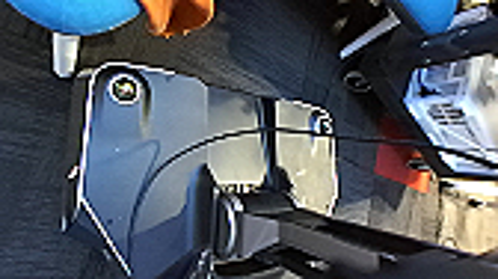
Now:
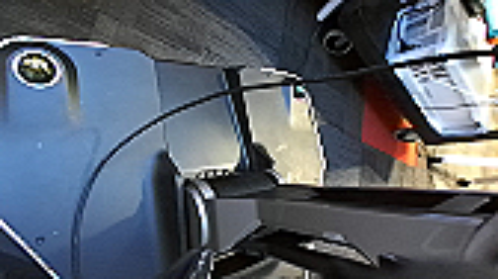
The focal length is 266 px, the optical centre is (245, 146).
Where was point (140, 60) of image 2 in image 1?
[197, 87]
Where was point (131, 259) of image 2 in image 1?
[170, 249]
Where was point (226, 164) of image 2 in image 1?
[253, 180]
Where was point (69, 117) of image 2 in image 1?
[141, 129]
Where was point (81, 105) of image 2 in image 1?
[151, 120]
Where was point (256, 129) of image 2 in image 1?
[281, 154]
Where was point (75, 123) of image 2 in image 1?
[144, 134]
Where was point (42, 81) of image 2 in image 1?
[127, 99]
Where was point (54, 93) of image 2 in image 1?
[134, 109]
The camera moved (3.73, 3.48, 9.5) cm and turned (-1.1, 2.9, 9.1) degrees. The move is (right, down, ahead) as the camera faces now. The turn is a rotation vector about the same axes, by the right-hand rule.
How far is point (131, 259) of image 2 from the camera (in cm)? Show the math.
In image 1: (170, 249)
Lens distortion: small
Without the rotation = (170, 249) rotated by (1.1, -2.9, -9.1) degrees = (173, 256)
Disparity in x = 173 − 131 = 42 px
Pixels from centre = 173 − 245 = -72 px
Depth = (focal length × move right − pixels from centre × move ahead) ÷ disparity = (266 × 3.73 − (-72) × 9.5) ÷ 42 = (992.18 − (-684)) ÷ 42 = 1676.18 ÷ 42 = 39.9 cm
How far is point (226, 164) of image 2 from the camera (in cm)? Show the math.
In image 1: (253, 180)
Lens distortion: small
Without the rotation = (253, 180) rotated by (1.1, -2.9, -9.1) degrees = (244, 174)
Disparity in x = 244 − 226 = 18 px
Pixels from centre = 244 − 245 = -1 px
Depth = (focal length × move right − pixels from centre × move ahead) ÷ disparity = (266 × 3.73 − (-1) × 9.5) ÷ 18 = (992.18 − (-9.5)) ÷ 18 = 1001.68 ÷ 18 = 55.6 cm
